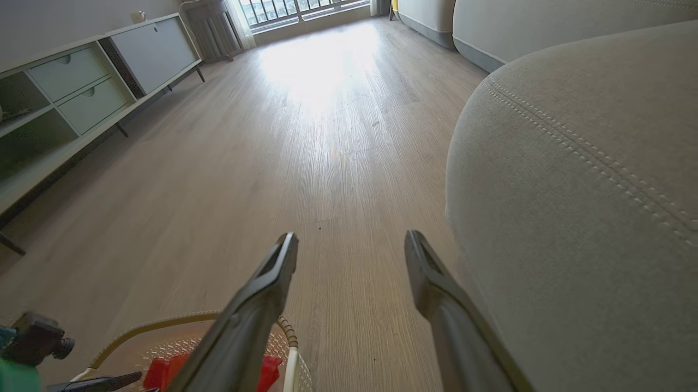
Query: Tell me how far into the scene the low cabinet at (82,81) sits, measured from the camera. Give it in cm. Just the number.
Result: 120.6
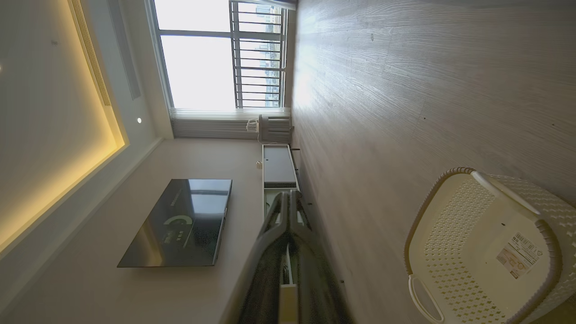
Query: Tell me how far into the scene the spot at pixel (209,172) sits, measured from the camera. Give it in cm. Just the number.
Result: 310.1
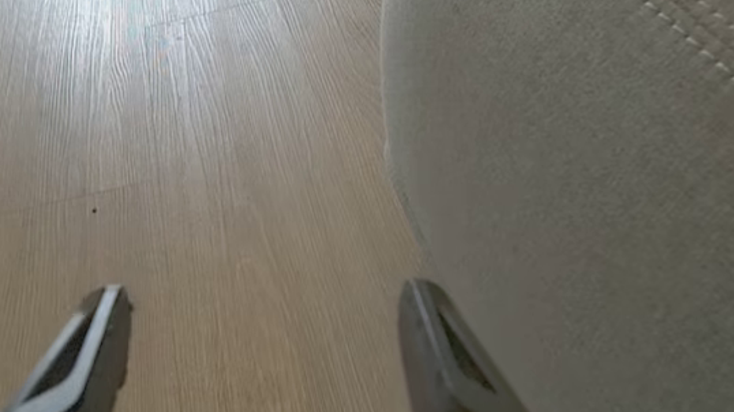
Query: Tell me how far into the scene the spot at pixel (680,128) sits, measured from the camera. Give it in cm. Just the number.
Result: 18.7
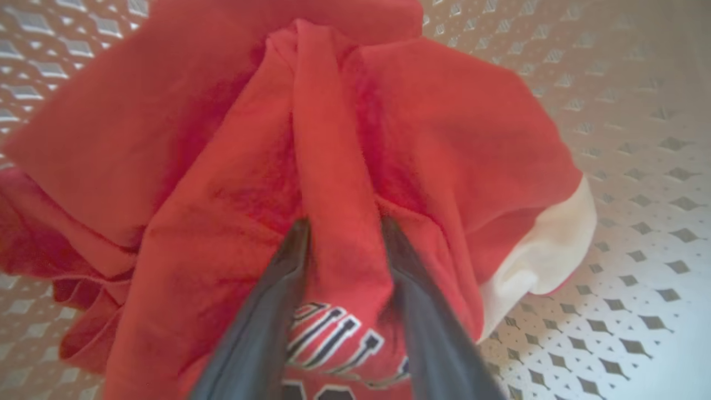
Query: Tell me how far into the scene the spot at pixel (500,30) sits, measured from the camera. Give it in cm. Just the number.
Result: 21.3
